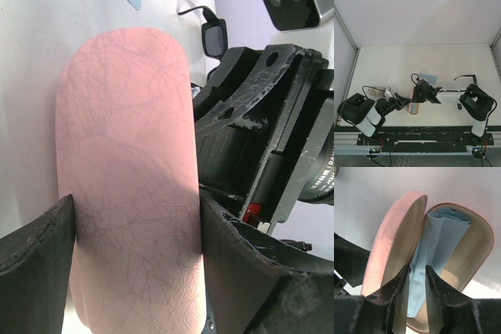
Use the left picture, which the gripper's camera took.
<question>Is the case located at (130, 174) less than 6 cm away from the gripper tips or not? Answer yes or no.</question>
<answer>yes</answer>
